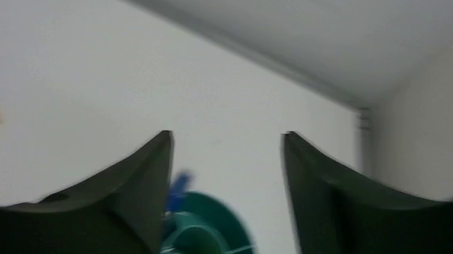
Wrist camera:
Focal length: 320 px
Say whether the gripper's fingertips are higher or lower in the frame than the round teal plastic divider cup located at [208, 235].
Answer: higher
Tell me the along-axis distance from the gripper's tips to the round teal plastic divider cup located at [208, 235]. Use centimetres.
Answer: 1.4 centimetres
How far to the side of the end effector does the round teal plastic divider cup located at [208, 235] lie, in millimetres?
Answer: 21 millimetres to the left
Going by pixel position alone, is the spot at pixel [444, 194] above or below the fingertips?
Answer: below
